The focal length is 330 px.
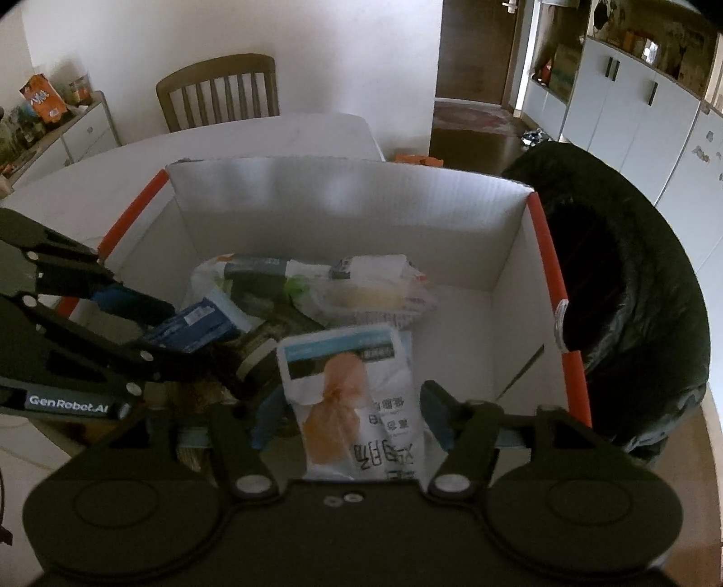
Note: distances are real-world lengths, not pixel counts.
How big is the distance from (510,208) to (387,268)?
0.097 m

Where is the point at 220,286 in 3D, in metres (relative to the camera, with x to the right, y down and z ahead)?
(-0.093, -0.016, 0.221)

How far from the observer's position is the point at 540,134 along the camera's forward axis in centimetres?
195.5

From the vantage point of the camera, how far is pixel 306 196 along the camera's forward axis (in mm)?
230

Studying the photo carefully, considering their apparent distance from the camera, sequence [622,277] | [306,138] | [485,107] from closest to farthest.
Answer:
[622,277] < [306,138] < [485,107]

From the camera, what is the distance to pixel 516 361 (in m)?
0.191

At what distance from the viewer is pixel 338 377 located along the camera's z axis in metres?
0.159

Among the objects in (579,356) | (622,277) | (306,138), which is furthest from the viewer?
(306,138)

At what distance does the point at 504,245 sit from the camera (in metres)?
0.230

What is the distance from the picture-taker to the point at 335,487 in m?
0.056

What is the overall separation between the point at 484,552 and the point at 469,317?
235mm

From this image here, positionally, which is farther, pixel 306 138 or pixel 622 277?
pixel 306 138

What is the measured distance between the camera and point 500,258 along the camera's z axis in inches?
9.45

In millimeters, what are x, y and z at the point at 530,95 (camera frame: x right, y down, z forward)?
(1453, -1754, 2079)

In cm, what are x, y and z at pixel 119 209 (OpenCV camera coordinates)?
(-33.2, -14.1, 37.7)

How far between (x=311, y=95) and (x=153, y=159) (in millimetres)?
799

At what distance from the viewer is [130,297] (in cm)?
16.3

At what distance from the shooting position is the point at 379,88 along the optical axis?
1.027 meters

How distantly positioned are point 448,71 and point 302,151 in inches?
103.92

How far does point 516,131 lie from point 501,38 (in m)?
0.882

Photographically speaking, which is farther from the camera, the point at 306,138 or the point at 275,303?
the point at 306,138

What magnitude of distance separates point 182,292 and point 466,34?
9.584 ft

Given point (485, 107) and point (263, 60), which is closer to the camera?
point (263, 60)
